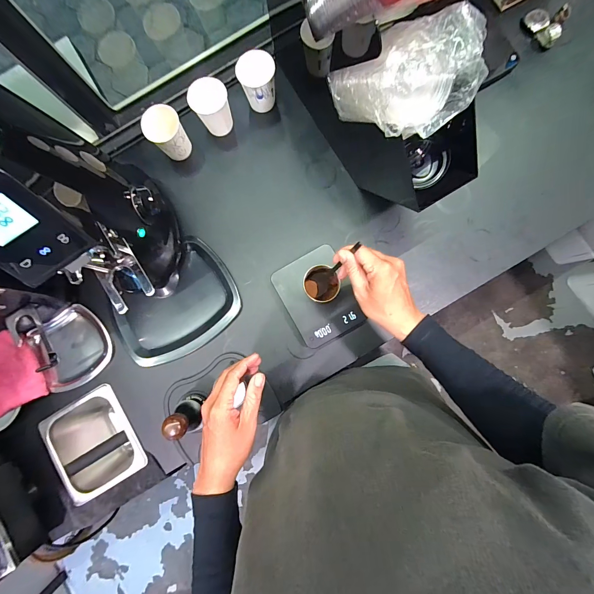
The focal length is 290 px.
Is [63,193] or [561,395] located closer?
[63,193]

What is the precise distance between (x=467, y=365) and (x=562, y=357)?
1.492m

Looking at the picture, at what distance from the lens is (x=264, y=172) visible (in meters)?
0.595

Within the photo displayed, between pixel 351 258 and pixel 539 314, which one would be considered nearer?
pixel 351 258

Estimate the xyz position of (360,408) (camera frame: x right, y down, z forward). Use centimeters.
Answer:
(7.8, 13.8, 36.5)

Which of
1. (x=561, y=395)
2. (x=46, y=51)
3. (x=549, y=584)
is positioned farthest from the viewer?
(x=561, y=395)

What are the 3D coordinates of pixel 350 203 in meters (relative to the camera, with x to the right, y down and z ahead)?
(0.104, -0.181, 0.572)

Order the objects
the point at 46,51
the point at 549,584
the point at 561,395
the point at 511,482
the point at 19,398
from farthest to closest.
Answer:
the point at 561,395 > the point at 19,398 > the point at 46,51 > the point at 511,482 > the point at 549,584

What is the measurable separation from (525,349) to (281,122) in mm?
1498

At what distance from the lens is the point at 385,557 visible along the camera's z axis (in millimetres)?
179

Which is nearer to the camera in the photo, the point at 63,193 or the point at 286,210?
the point at 63,193

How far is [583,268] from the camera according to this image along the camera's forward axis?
132.9 cm

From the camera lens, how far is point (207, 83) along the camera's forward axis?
1.707 ft

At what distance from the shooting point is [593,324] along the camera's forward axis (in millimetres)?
1388

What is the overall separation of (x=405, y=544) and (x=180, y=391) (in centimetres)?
47.8

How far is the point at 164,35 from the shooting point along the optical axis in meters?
0.567

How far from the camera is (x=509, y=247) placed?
0.549m

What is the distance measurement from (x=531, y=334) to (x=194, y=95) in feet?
5.422

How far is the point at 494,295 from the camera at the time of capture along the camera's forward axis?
4.726 ft

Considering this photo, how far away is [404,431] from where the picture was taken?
0.305 m

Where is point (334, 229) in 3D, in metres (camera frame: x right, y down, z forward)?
(0.073, -0.130, 0.573)

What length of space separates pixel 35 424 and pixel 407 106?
83.4cm

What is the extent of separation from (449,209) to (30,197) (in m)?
0.625
